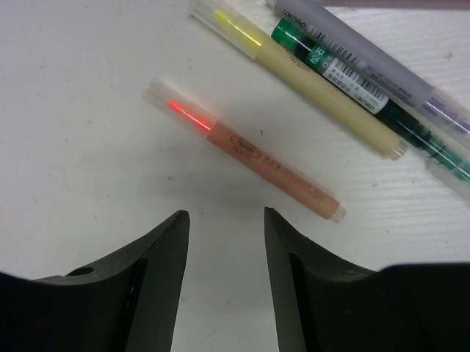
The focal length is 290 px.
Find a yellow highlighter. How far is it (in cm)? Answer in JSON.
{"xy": [216, 14], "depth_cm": 13.0}
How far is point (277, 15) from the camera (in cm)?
12.9
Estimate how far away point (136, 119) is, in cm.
16.1
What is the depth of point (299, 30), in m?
0.12
